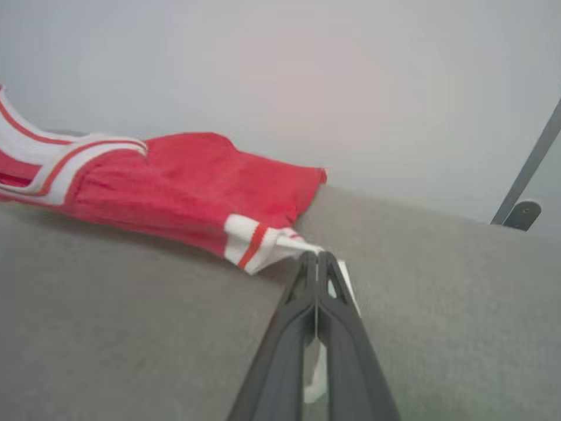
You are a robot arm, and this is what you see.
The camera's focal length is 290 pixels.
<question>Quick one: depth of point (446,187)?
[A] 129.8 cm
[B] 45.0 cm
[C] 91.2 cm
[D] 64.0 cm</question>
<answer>B</answer>
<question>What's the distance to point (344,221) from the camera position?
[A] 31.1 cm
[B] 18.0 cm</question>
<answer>A</answer>
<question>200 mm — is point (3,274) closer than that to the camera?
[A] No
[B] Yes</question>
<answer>A</answer>
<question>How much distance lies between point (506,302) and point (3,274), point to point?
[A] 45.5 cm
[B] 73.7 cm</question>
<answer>A</answer>
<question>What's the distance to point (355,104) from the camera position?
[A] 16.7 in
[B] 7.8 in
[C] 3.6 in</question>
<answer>A</answer>
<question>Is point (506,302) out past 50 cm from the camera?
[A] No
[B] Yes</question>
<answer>A</answer>
